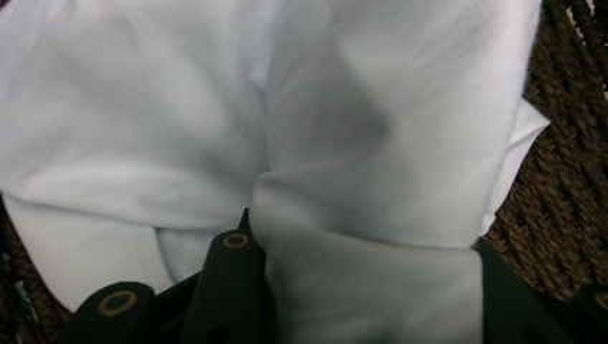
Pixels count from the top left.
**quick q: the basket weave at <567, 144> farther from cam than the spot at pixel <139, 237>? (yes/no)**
yes

